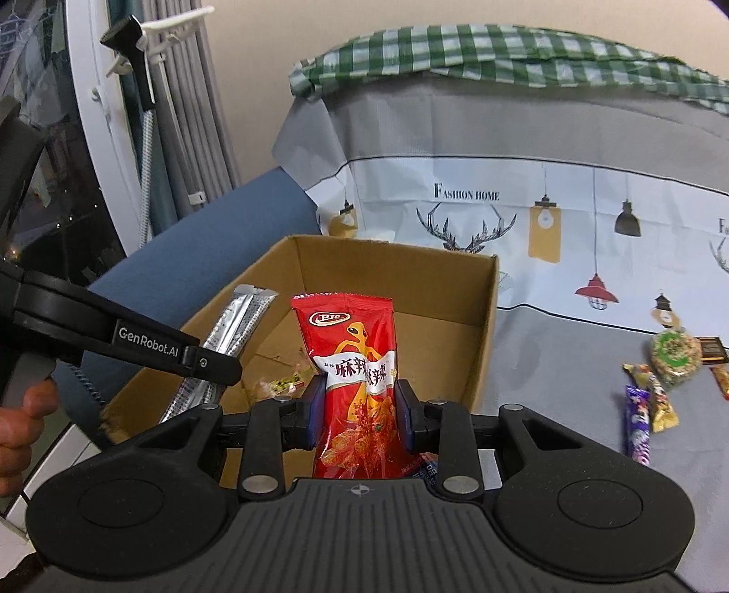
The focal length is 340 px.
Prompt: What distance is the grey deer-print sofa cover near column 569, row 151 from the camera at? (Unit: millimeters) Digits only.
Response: 477

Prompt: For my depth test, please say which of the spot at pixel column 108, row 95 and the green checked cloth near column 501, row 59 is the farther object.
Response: spot at pixel column 108, row 95

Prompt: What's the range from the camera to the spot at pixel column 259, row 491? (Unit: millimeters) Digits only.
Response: 55

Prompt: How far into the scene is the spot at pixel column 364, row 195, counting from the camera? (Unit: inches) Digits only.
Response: 25.0

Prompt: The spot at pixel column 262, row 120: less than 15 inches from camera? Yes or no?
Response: no

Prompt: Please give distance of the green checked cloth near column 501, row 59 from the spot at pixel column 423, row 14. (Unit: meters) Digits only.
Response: 0.255

